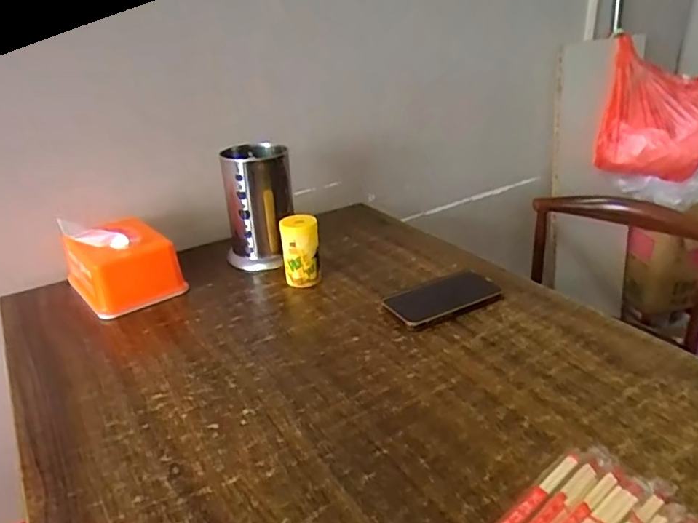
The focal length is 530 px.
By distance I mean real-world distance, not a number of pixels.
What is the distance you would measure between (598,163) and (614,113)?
123 mm

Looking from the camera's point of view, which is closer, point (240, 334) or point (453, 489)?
point (453, 489)

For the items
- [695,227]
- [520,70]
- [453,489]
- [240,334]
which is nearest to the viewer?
[453,489]

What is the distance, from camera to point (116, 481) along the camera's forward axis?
425mm

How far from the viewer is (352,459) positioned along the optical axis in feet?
1.432

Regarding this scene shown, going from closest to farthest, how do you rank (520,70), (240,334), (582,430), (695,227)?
(582,430) < (240,334) < (695,227) < (520,70)

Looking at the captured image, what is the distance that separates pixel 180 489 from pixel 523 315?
0.408 m

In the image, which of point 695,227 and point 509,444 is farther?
point 695,227

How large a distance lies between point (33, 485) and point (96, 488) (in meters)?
0.049

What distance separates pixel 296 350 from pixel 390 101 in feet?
1.859

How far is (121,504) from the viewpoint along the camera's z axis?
1.331 feet

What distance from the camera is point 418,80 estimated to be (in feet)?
3.244

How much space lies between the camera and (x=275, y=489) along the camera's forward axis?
1.363 ft

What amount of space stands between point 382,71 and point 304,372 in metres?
0.551

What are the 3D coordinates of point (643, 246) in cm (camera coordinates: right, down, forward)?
(80.6, -4.0, 143.4)

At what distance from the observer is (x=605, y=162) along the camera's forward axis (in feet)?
4.170

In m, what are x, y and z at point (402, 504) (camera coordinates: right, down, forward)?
(0.041, 0.183, 0.396)

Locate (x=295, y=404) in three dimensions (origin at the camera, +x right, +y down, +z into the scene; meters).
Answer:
(-0.050, 0.134, 0.499)

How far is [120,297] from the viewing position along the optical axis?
653 millimetres

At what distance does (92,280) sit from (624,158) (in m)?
1.162

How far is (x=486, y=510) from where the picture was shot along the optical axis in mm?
385

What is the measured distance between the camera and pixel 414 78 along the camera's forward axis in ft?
3.198

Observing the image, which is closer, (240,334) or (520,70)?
(240,334)
